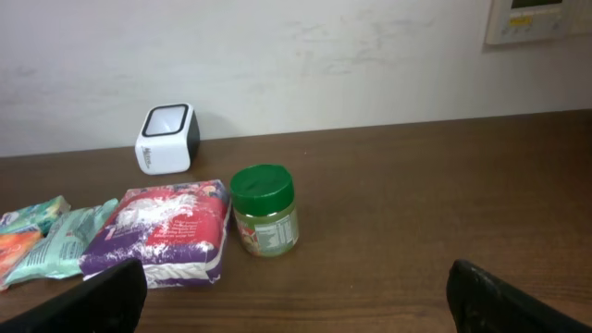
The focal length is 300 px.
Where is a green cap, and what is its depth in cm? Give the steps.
Position in the image: (262, 186)
Opposite edges: (230, 190), (293, 190)
Span in pixels = 293 - 230 = 63 px
Real span ≈ 6.4 cm
Distance from the camera = focal length · real span / span in pixels = 300 · 6.4 / 63 = 30.5 cm
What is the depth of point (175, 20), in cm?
53.0
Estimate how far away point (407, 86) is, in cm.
58.3
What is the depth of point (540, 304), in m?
0.07
